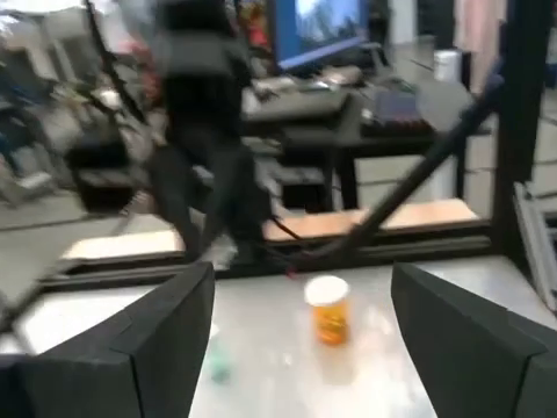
1. How much farther off is the point at (448, 86) than the point at (76, 321)? Report lengths in centimetres. A rough figure will do. Just the number.
60
2. Looking at this photo, what's the depth of the point at (388, 261)? Report lengths in centimetres. A rough figure will do. Just the number.
53
3. Compare the point at (344, 289) with the point at (362, 109): which one is closer to the camera?
point at (344, 289)
4. What distance separates the point at (362, 109) from the point at (448, 86)? Report lengths in centimetres. A rough figure will do. Just the number.
33
5. How far into the scene is the point at (472, 217), counting from the camera? Report lengths in centimetres. A rough figure will do. Just the number.
57
6. How far into the scene is the point at (91, 233), counting from the camera? Report lengths in centimetres. A rough figure will do. Just the number.
283
7. What is the distance between the point at (388, 261) and the point at (76, 321), measured point to point? Report lengths in centimetres. A rough figure will do. Just the number.
46
